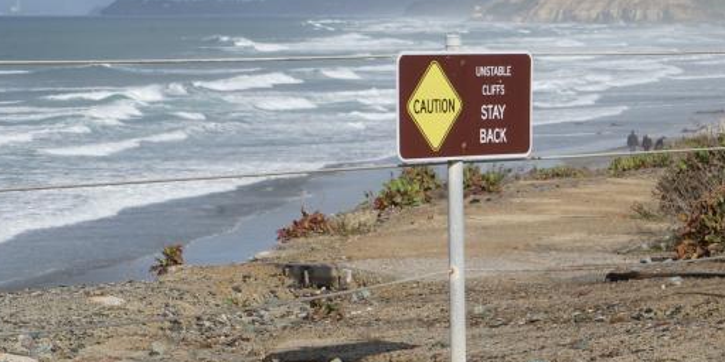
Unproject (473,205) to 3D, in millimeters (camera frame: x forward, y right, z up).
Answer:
(17407, 1172, -261)

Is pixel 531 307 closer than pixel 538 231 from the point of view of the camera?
Yes

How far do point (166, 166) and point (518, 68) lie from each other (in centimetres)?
2287

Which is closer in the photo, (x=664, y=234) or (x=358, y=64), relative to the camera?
(x=664, y=234)

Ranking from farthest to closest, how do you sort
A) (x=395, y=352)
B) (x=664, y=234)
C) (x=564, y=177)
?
(x=564, y=177)
(x=664, y=234)
(x=395, y=352)

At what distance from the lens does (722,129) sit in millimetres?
22581

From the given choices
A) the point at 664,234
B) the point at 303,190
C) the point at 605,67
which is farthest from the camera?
the point at 605,67

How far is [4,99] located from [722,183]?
39195mm

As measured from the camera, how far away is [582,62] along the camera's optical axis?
71.7 metres

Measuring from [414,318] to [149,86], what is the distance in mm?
44356

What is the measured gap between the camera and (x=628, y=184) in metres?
18.7

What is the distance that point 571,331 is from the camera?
9.02m

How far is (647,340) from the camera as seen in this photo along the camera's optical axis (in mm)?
8373

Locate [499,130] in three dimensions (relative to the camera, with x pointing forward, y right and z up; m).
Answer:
(7.35, 0.61, 0.22)

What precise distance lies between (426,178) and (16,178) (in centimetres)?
1092

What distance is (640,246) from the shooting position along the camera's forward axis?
44.8ft

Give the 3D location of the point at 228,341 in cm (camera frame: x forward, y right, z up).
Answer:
(1045, -85, -102)

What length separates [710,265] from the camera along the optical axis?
444 inches

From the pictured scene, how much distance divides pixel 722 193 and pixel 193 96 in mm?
38858

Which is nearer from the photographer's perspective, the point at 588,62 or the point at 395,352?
the point at 395,352

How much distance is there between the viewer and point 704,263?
1139 cm

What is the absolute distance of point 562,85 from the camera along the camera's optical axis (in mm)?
53621

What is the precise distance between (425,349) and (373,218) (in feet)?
26.5
